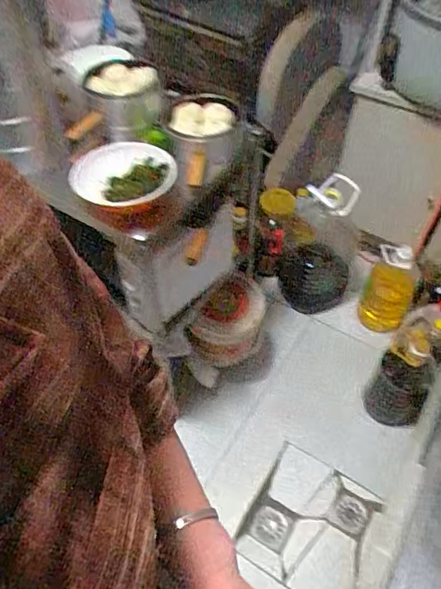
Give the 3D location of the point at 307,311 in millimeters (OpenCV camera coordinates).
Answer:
(356, 69, 1939)

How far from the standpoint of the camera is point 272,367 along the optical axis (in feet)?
5.11

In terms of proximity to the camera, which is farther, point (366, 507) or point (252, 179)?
point (252, 179)

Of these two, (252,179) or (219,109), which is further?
(252,179)

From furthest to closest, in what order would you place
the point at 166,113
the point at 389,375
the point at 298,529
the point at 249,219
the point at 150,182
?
the point at 249,219, the point at 389,375, the point at 298,529, the point at 166,113, the point at 150,182

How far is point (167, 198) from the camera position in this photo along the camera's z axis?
0.92 meters

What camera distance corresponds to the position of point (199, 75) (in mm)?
1760

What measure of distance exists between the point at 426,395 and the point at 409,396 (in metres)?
0.05

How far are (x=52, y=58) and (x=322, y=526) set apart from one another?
4.399ft

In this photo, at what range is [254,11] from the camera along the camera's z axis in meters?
1.26

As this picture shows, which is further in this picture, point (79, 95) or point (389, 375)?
point (389, 375)

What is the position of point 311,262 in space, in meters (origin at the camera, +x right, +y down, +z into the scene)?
(0.341, -0.119, 1.780)

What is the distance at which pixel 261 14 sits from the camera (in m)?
1.20

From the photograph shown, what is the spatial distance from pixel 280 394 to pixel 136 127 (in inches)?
37.95

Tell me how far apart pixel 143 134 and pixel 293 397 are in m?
0.97

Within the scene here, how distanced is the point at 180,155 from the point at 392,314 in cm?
101.7

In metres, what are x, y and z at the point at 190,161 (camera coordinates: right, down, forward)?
(-0.066, -0.293, 1.044)

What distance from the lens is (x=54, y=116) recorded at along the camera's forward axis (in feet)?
3.20

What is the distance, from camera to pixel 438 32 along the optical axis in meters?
1.22

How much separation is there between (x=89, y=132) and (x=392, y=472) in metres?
1.21

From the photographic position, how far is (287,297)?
1933mm

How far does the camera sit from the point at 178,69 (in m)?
1.77

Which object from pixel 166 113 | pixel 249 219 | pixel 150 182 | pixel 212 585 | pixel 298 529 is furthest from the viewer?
pixel 249 219
